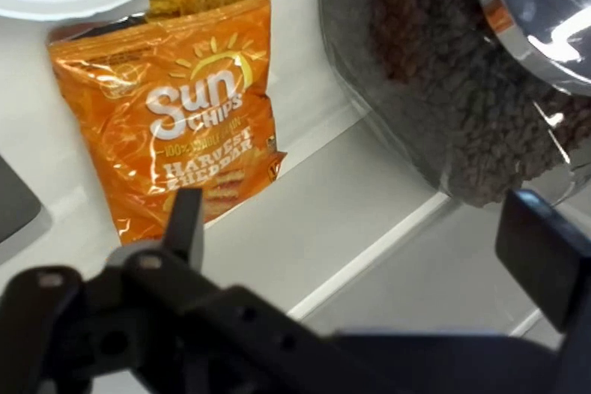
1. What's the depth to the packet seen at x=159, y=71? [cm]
29.4
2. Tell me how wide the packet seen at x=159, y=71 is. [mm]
110
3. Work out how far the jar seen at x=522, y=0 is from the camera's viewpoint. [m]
0.258
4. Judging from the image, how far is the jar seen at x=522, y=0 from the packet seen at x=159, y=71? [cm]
18.2
